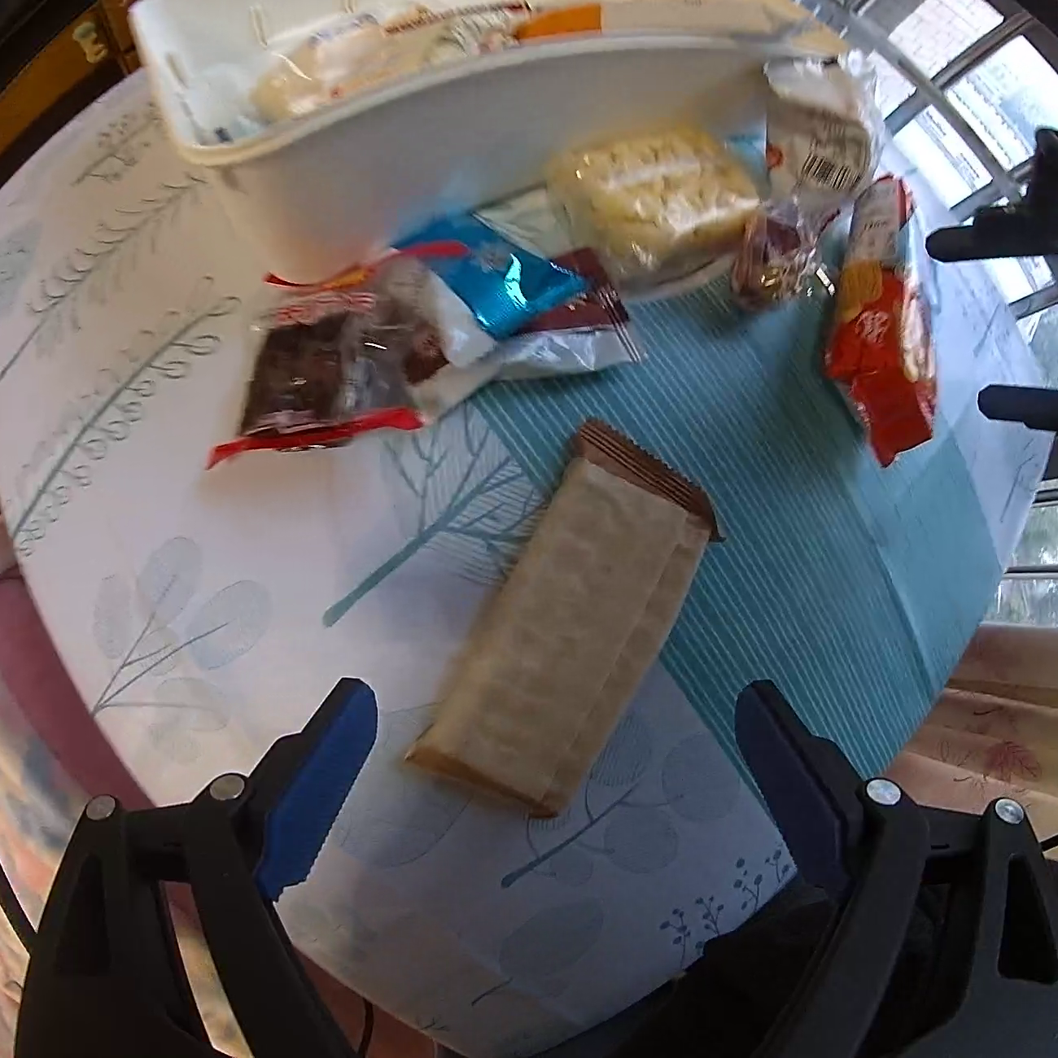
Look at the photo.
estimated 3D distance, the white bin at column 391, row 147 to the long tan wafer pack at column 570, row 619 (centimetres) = 15.6
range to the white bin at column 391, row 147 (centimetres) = 10.2
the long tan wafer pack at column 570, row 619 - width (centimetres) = 5.7
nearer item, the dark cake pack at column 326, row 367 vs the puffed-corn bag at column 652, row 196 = dark cake pack
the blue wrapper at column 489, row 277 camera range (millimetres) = 138
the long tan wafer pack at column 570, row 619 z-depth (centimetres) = 15.8
